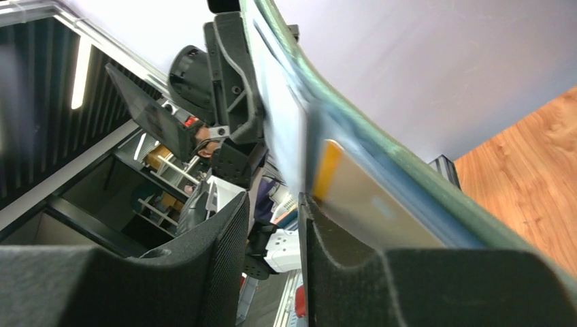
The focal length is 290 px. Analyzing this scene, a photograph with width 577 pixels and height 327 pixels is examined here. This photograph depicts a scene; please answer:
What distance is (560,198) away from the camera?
38.1cm

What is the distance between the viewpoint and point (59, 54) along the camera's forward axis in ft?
8.99

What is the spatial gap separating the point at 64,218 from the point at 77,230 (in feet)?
0.68

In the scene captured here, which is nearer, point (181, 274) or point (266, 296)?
point (181, 274)

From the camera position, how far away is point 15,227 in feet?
10.58

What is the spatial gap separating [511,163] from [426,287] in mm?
574

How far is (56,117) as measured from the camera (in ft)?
10.35

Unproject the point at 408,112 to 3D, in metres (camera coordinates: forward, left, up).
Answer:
(0.613, -0.258, 0.104)

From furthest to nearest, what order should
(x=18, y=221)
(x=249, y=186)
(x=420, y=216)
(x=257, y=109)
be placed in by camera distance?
(x=18, y=221), (x=249, y=186), (x=257, y=109), (x=420, y=216)

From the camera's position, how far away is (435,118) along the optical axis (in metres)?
0.60

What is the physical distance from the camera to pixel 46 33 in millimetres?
2519

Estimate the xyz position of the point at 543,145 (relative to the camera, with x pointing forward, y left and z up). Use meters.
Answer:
(0.449, -0.399, 0.025)

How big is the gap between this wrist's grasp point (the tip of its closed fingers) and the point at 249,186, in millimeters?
238

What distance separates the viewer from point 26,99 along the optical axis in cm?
269.2

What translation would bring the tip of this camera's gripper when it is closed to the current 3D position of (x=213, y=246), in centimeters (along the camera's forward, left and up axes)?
(-6.8, 1.4, -0.4)

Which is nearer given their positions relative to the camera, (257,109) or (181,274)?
(181,274)

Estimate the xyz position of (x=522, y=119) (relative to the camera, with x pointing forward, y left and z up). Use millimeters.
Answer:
(519, -423, 76)

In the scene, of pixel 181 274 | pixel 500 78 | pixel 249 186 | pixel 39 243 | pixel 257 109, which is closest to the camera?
pixel 181 274

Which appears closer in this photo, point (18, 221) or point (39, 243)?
point (18, 221)

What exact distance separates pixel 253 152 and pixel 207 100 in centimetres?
8.1

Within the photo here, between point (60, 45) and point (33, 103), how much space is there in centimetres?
61.2

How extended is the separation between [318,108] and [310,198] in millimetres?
50

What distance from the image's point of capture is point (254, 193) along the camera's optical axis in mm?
412

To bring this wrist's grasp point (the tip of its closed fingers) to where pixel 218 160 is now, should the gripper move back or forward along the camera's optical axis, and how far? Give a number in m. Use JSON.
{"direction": "forward", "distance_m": 0.210}

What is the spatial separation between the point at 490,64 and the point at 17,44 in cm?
323.8

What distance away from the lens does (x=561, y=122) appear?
44.8 centimetres

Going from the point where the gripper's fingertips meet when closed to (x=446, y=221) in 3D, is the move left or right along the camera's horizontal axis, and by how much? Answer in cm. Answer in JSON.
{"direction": "right", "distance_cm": 5.1}
